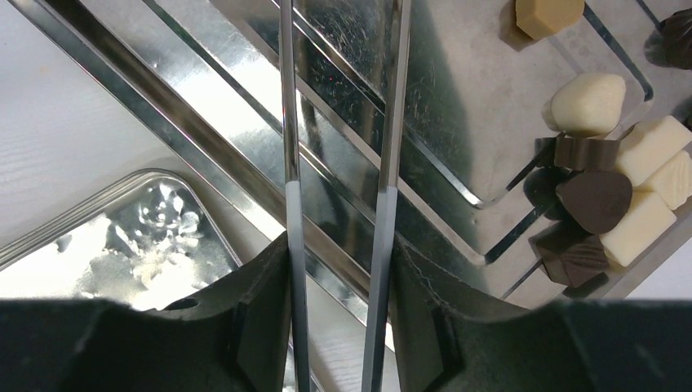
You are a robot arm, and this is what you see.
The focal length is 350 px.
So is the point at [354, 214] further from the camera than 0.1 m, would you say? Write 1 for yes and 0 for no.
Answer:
1
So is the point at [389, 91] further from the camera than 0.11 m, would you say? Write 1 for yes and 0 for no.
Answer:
1
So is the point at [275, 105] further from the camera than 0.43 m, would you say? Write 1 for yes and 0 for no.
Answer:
0
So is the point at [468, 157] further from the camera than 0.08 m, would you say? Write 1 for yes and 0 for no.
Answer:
1
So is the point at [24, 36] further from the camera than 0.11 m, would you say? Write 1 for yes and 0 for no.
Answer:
1
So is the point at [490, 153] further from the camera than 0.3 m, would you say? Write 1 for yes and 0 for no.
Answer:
0
